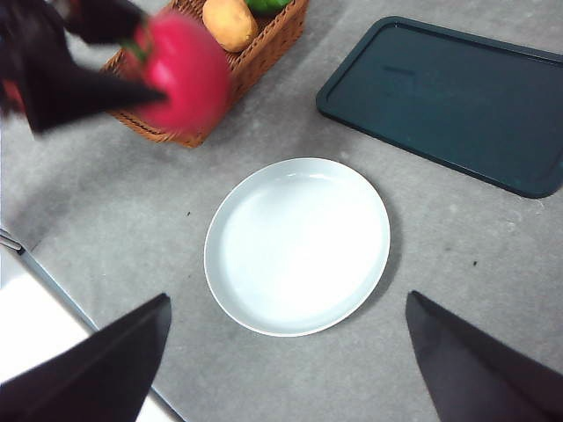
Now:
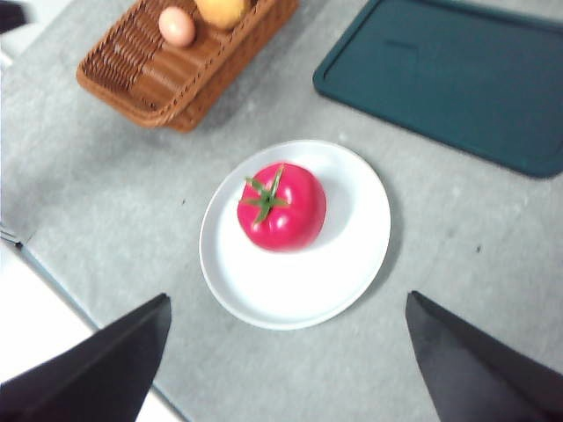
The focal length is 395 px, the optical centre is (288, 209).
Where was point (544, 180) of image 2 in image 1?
[537, 199]
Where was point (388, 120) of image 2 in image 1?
[388, 140]
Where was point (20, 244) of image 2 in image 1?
[22, 251]
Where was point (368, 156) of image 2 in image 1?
[368, 173]
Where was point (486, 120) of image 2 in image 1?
[481, 142]
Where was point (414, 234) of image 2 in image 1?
[413, 247]
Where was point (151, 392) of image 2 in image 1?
[152, 397]
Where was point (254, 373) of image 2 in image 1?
[255, 381]
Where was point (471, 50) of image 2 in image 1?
[467, 77]
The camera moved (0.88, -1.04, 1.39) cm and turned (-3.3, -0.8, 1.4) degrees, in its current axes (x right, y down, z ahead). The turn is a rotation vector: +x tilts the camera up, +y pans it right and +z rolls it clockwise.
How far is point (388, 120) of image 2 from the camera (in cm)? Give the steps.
Match in image 1: (388, 140)
Lens distortion: small
With the camera's turn undone = (388, 140) rotated by (3.3, 0.8, -1.4) degrees = (393, 113)
Disparity in y = 113 − 120 = -7 px, too small to triangulate
Estimated depth ≈ 40.3 cm
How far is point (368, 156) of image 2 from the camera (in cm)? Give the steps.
Match in image 1: (368, 173)
Lens distortion: small
With the camera's turn undone = (368, 173) rotated by (3.3, 0.8, -1.4) degrees = (373, 148)
Disparity in y = 148 − 156 = -8 px, too small to triangulate
Estimated depth ≈ 39.8 cm
